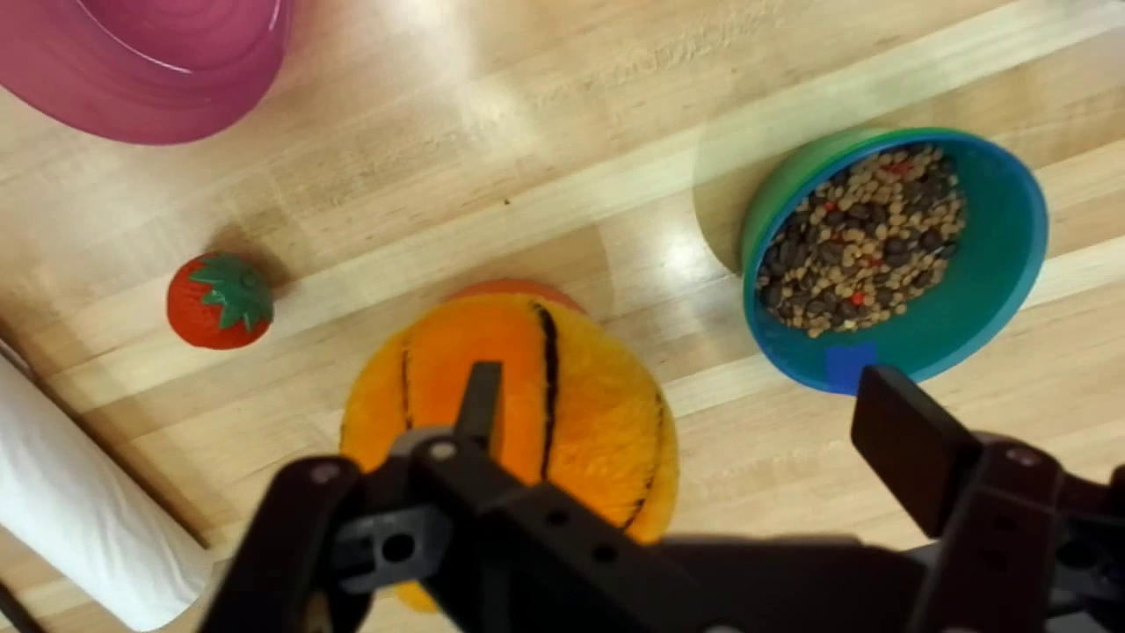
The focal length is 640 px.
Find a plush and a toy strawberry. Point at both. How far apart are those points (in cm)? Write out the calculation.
Plush: at (581, 396), depth ≈ 19.4 cm
Toy strawberry: at (220, 300), depth ≈ 27.4 cm
Gap across the image ≈ 15.4 cm
Depth gap = 27.4 − 19.4 = 8.0 cm
Total distance = √(gap across the image² + depth gap²) = √(15.4² + 8.0²) = 17.4 cm
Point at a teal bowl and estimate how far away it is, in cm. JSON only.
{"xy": [954, 300], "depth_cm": 29.2}
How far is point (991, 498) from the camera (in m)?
0.096
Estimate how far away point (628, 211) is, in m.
0.300
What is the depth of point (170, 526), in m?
0.373
